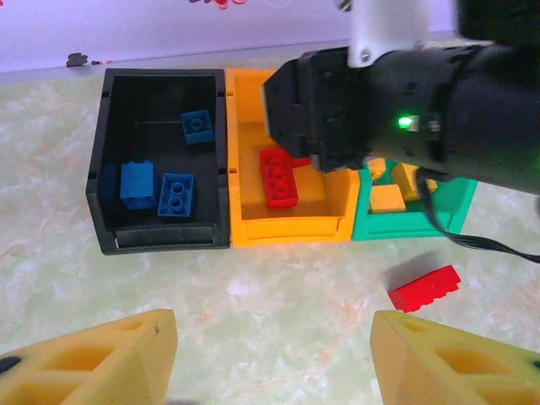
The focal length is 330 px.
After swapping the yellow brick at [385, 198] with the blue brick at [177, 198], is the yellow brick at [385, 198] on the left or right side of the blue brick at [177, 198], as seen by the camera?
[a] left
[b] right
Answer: [a] left
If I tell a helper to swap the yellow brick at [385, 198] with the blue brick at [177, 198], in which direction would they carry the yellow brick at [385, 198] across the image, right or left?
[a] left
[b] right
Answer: [a] left
